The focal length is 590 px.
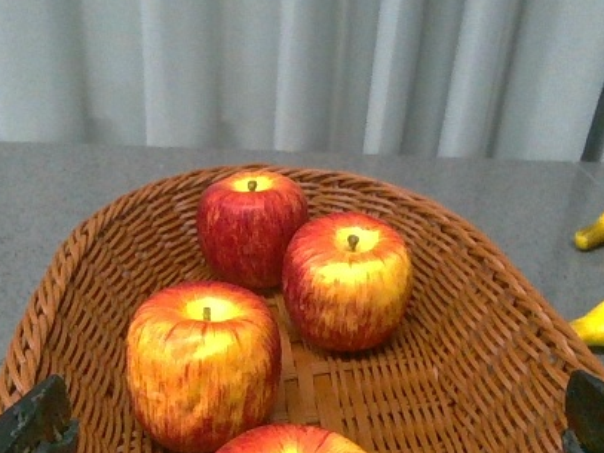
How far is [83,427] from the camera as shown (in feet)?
0.80

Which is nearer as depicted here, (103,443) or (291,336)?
(103,443)

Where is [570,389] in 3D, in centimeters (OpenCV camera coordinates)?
(4.5, 2.7, 10.1)

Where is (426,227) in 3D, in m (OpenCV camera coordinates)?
(0.076, 0.001, 0.374)

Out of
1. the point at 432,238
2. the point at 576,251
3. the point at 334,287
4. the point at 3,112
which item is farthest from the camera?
the point at 3,112

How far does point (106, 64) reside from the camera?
25.39 inches

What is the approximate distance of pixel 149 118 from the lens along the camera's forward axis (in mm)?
636

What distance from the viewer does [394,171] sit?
0.63 m

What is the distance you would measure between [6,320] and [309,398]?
0.20 metres

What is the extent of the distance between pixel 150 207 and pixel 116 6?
329 millimetres

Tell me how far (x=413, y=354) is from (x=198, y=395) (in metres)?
0.15

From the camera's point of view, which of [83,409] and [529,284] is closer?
[83,409]

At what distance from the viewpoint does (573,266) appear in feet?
1.53

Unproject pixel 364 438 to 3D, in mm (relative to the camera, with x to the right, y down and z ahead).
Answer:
(29, 100, 277)

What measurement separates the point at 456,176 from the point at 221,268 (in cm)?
34.9

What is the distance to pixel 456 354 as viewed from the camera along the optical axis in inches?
12.43

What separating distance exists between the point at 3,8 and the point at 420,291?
1.627ft

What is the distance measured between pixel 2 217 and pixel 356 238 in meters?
0.32

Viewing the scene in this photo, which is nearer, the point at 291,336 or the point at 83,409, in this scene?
the point at 83,409

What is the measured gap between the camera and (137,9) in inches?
23.69

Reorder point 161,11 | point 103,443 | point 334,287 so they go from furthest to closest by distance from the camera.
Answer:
point 161,11
point 334,287
point 103,443

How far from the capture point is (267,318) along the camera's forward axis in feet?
0.84

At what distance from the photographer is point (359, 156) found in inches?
26.14
